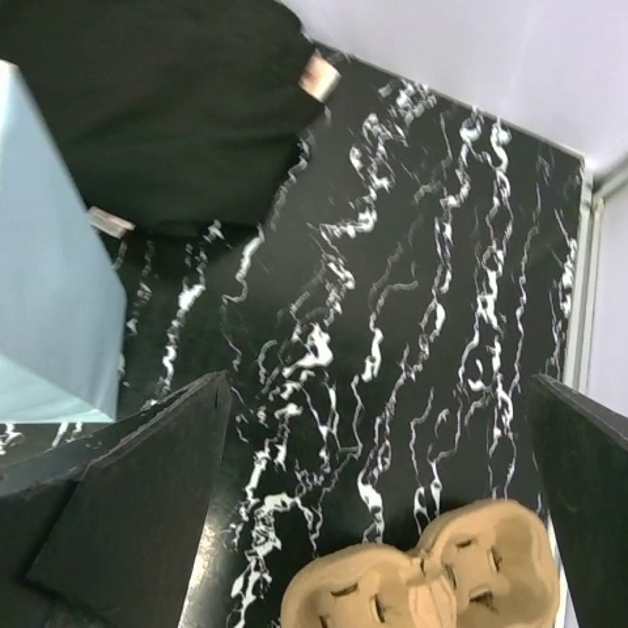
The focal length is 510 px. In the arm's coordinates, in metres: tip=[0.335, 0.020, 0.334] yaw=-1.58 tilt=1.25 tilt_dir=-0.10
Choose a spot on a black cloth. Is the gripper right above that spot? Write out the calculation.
Black cloth: at (174, 105)
Where the gripper would land: (274, 473)
Offset right in the image ≈ -0.117 m
Offset up in the image ≈ 0.307 m
Image right, in the arm's axes = (cos(yaw), sin(yaw)) = (cos(-1.58), sin(-1.58)) = (-0.009, -1.000)
Image up, in the arm's axes = (-sin(yaw), cos(yaw)) = (1.000, -0.009)
Move = offset right * image right + offset up * image up = -0.117 * (-0.009, -1.000) + 0.307 * (1.000, -0.009) = (0.308, 0.114) m
New position = tip + move = (0.335, 0.020) + (0.308, 0.114) = (0.643, 0.134) m
Distance to move = sqrt(0.308^2 + 0.114^2) = 0.328 m
Lined up (within 0.02 m)? 0.328 >= 0.02, so no
